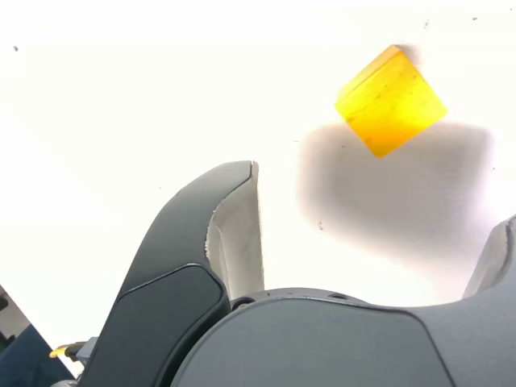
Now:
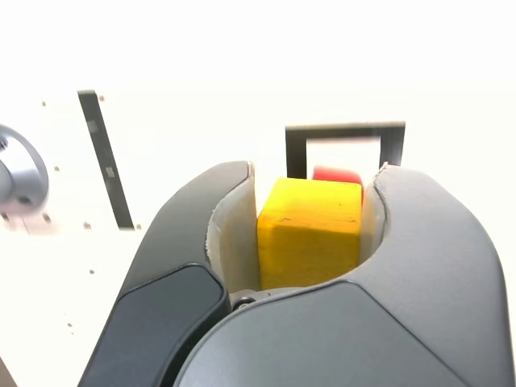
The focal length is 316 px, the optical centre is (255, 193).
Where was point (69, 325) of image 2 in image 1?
out of view
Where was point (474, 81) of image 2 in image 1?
out of view
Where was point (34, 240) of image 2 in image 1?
out of view
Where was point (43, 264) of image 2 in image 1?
out of view
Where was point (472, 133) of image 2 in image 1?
out of view
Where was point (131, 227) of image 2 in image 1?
out of view
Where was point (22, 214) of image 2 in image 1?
out of view
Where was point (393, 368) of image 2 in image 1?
out of view
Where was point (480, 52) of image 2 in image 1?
out of view
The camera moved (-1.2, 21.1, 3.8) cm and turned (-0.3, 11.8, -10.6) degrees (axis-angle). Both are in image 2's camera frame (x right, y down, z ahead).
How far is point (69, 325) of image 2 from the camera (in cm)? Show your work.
In image 1: out of view, so can't triangulate
Depth ≈ 43.9 cm
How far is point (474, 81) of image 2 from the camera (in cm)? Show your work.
In image 1: out of view, so can't triangulate
Depth ≈ 23.1 cm
